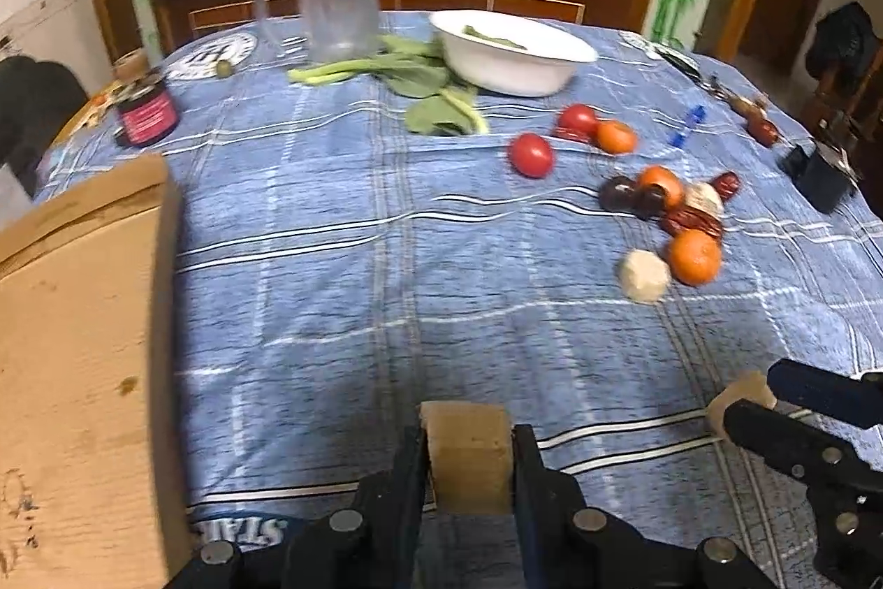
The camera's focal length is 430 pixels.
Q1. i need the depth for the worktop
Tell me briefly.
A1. Close to 8.3 inches.

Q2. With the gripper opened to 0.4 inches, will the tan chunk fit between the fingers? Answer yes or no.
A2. No.

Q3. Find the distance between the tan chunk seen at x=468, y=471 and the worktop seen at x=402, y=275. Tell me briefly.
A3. 5.1 inches

